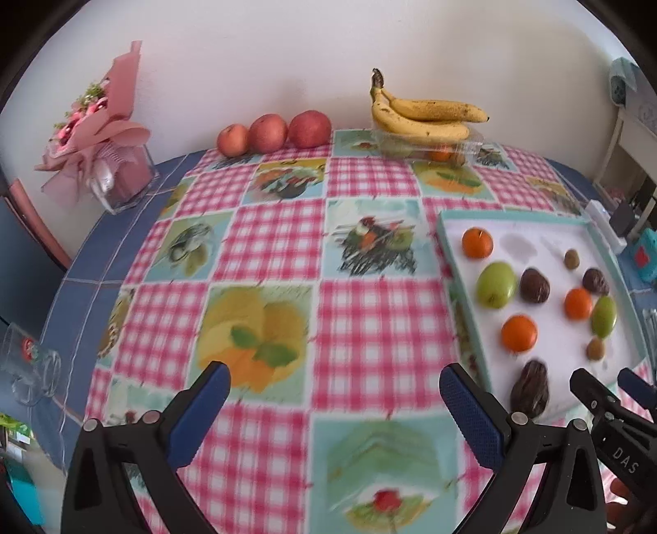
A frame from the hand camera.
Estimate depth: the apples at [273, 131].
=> approx. 15.0 in
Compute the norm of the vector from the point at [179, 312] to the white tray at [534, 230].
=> approx. 18.1 in
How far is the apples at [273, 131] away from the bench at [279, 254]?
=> approx. 10.7 in
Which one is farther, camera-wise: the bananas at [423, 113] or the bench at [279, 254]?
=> the bananas
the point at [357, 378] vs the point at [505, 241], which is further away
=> the point at [505, 241]
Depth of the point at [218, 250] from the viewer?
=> approx. 11.3 in
